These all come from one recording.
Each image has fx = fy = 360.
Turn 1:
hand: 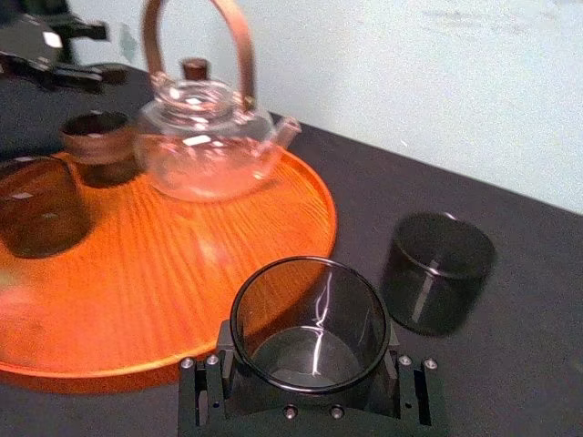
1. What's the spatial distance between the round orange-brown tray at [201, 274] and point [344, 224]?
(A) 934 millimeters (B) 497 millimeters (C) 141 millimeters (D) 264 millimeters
(C)
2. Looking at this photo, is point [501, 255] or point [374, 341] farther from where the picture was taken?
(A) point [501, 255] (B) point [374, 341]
(A)
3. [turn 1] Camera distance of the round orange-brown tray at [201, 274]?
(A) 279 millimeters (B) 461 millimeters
(A)
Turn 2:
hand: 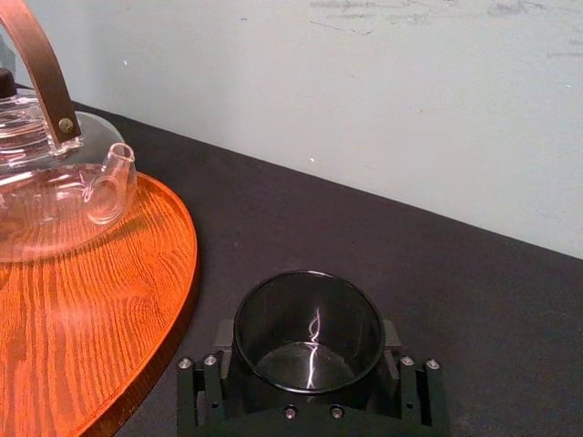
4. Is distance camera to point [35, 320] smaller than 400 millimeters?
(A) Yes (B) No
(A)
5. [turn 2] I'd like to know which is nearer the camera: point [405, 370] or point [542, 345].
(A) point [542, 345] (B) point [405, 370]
(B)
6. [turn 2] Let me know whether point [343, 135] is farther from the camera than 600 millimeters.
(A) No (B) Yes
(A)
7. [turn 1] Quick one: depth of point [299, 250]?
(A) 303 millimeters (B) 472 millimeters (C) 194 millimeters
(A)
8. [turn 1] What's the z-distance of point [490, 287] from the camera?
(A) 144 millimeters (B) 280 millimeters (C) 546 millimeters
(B)
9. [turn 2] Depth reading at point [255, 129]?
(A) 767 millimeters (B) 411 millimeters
(B)
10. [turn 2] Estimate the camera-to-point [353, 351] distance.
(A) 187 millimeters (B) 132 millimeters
(A)
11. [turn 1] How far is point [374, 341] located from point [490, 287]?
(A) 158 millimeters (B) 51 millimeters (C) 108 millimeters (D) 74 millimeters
(A)
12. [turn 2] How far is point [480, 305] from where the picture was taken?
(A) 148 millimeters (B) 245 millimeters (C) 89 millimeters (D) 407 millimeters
(B)
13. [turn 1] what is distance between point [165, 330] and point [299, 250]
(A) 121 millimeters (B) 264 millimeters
(A)
